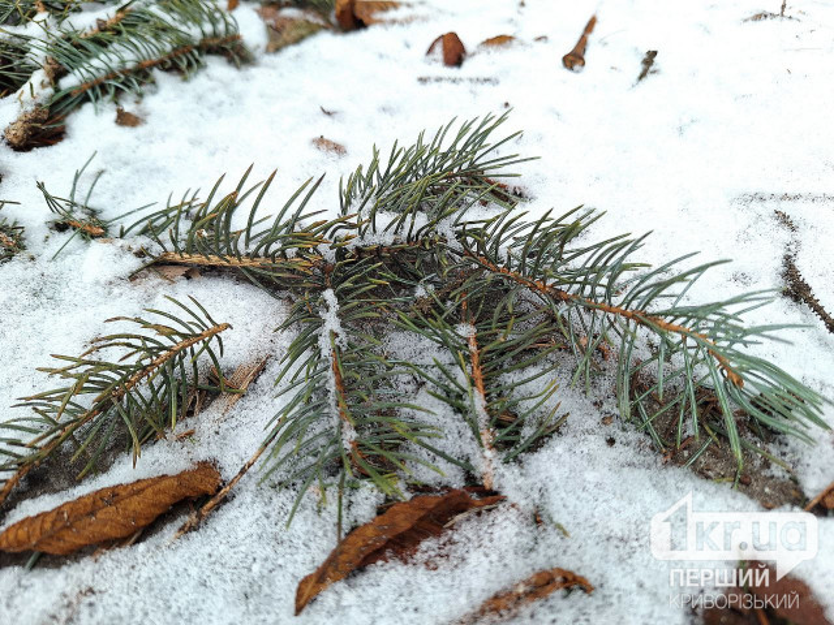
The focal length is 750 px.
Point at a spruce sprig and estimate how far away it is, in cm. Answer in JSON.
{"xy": [473, 318], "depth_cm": 23.4}
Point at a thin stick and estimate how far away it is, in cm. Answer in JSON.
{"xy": [218, 496], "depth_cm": 21.7}
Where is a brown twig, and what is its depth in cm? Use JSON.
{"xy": [613, 311], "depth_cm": 21.8}
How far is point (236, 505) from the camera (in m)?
0.216
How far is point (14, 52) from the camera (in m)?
0.322
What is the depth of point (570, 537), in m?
0.206
